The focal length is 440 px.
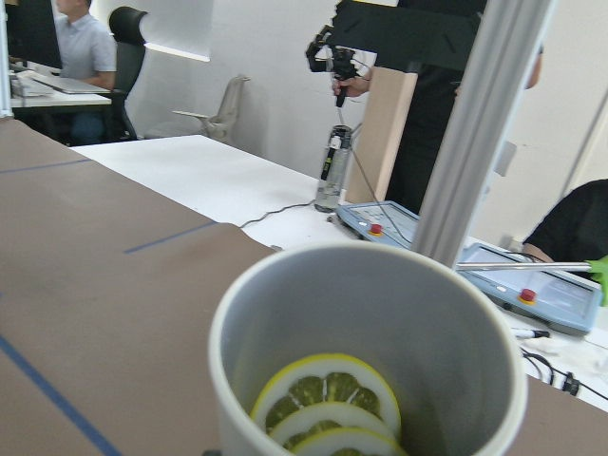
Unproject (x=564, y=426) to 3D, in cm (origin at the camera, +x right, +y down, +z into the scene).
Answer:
(29.0, 22.3, 48.8)

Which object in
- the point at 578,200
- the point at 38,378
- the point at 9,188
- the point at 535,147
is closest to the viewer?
the point at 38,378

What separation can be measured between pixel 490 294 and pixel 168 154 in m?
1.086

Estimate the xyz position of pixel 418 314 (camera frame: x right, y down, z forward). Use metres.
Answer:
(0.039, 0.030, 0.151)

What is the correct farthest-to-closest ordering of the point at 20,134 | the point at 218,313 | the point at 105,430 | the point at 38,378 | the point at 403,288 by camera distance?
the point at 20,134 > the point at 38,378 > the point at 105,430 > the point at 403,288 > the point at 218,313

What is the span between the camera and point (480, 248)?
1099 millimetres

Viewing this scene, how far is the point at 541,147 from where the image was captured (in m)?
2.181

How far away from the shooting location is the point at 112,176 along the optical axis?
94.5 centimetres

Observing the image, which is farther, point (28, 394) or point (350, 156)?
point (350, 156)

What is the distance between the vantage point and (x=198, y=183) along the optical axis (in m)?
1.275

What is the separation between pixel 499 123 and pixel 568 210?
3.380 ft

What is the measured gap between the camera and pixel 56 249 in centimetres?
64.6

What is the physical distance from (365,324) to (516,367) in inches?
2.33

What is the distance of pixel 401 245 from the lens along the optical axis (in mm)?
1035

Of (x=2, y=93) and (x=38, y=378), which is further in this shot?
(x=2, y=93)

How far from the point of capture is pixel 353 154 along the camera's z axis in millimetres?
1300

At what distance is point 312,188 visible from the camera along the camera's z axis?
1.406 m

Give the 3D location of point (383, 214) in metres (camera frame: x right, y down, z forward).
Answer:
(0.214, -0.034, 1.204)

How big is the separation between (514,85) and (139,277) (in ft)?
1.720

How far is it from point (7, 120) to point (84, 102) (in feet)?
2.859

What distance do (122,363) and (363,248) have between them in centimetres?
39.7

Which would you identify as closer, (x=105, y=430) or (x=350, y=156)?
(x=105, y=430)

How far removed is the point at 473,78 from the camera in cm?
48.0
